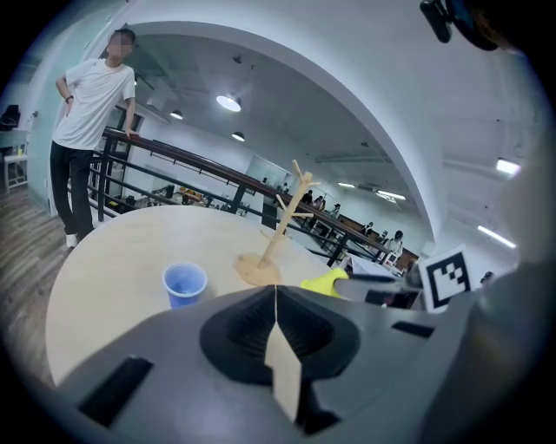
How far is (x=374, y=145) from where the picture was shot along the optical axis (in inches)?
114.34

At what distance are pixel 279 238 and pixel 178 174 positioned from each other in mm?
5944

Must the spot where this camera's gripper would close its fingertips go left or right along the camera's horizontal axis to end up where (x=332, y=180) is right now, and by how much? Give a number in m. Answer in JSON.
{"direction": "right", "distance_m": 2.714}

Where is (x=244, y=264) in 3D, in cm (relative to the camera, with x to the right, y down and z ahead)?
(-10.5, 13.9, 39.6)

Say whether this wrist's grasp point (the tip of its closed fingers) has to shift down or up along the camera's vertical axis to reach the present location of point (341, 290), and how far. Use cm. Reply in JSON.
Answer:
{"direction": "down", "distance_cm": 5.0}

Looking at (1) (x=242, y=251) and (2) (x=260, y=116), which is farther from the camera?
(2) (x=260, y=116)

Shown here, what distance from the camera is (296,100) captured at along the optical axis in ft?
8.833

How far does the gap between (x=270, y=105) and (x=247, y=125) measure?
1.481 m

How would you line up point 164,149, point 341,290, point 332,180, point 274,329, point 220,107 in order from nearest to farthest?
point 341,290 < point 274,329 < point 164,149 < point 220,107 < point 332,180

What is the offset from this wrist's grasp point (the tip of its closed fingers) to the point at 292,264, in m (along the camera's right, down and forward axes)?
(0.056, 0.137, 0.452)

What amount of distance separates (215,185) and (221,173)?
4.584 meters

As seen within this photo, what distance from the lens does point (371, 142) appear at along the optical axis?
2901 mm

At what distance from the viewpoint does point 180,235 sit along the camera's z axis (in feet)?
1.230

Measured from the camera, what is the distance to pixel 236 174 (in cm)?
92.8

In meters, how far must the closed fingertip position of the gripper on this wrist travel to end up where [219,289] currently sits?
0.251

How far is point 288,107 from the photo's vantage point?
310.9 cm

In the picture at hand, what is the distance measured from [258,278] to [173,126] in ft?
21.704

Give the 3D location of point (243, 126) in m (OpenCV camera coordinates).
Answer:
(-1.330, -3.731, 4.391)

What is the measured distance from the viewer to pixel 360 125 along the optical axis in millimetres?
2540

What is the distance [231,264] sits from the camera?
1.262 ft

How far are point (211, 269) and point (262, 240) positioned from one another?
0.340m

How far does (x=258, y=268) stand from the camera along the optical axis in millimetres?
410

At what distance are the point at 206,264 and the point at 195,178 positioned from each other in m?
5.547

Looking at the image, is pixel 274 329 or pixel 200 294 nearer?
pixel 200 294

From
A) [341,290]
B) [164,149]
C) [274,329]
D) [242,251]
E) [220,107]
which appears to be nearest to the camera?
[341,290]

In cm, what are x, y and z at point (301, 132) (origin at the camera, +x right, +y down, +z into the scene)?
(86.4, -332.0, 429.6)

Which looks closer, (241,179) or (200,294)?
(200,294)
